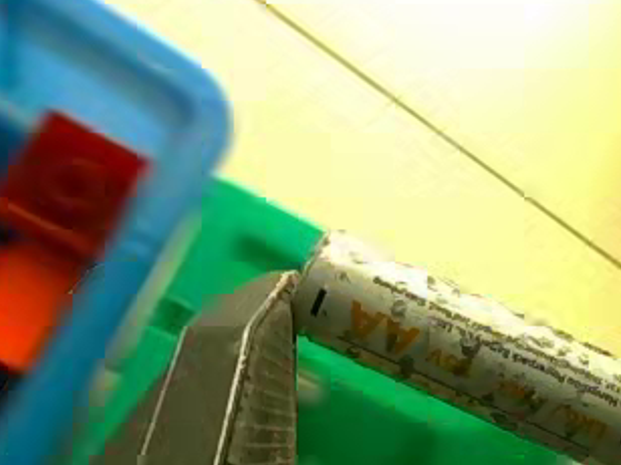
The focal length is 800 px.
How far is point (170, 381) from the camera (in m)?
0.07
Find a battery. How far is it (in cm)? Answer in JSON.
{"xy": [513, 371], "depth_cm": 9.5}
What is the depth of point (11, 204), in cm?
18.9
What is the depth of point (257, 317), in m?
0.08
